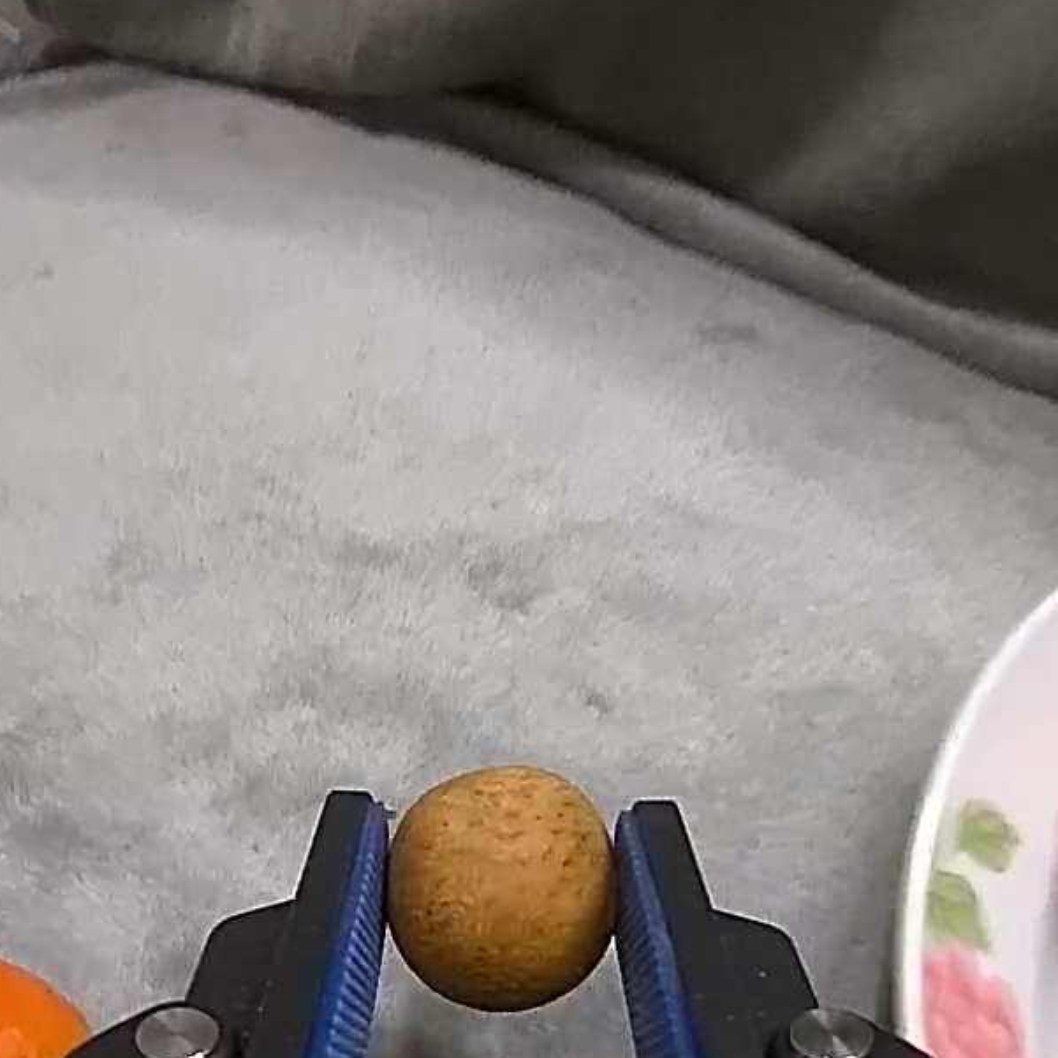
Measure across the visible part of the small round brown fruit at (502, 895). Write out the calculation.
Actual span ~ 2.8 cm
Edge pixels: (502, 766), (502, 1013)
Span in pixels = 1013 - 766 = 247 px
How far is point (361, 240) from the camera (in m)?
0.287
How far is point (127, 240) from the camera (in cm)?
29.9
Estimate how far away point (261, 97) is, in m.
0.357
